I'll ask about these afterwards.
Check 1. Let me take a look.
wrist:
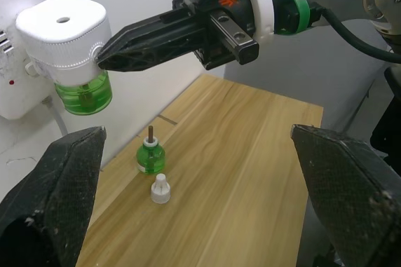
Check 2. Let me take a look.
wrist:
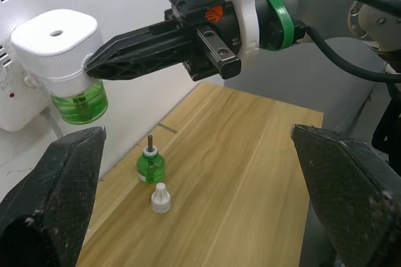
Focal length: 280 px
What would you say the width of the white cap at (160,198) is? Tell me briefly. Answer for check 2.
My estimate is 2.7 cm.
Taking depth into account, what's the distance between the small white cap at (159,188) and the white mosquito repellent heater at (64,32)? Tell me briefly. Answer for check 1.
Best guess: 25.6 cm.
